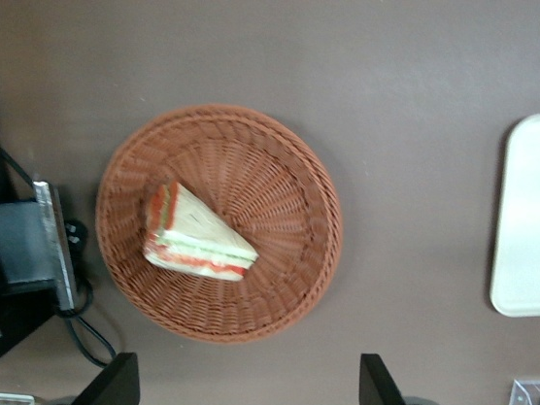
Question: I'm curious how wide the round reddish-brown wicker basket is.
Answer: That'd be about 0.290 metres.

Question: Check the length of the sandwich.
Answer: About 0.138 metres.

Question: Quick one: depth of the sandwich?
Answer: Estimated at 0.397 metres.

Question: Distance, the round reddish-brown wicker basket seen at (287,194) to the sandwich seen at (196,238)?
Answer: They're about 0.136 metres apart.

